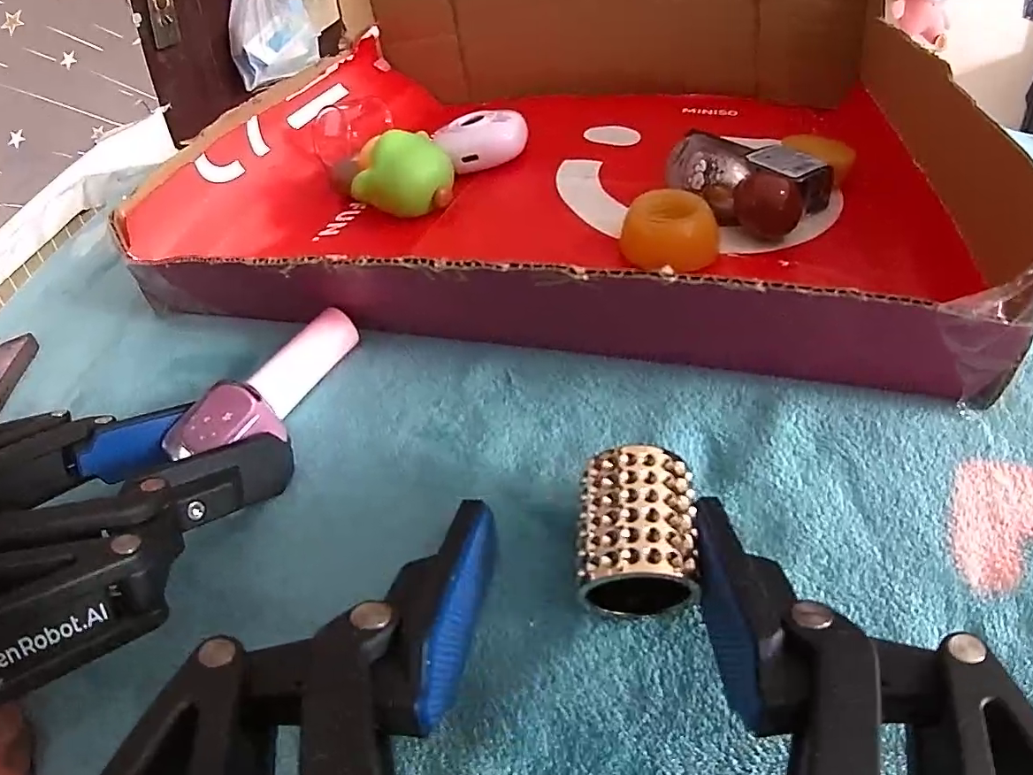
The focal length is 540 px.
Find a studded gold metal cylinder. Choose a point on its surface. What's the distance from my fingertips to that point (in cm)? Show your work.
Where the fingertips would meet: at (592, 525), depth ≈ 12.9 cm
Studded gold metal cylinder: at (641, 525), depth ≈ 10.2 cm
Forward = object depth - fingertip depth = 10.2 - 12.9 = -2.7 cm
Right of the fingertips ≈ 0.9 cm
Down from the fingertips ≈ -0.8 cm
Straight-line distance = sqrt(forward^2 + right^2 + down^2) = sqrt((-2.7)^2 + 0.9^2 + (-0.8)^2) = 3.0 cm
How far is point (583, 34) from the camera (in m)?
0.314
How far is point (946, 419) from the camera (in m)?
0.136
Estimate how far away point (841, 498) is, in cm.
12.4
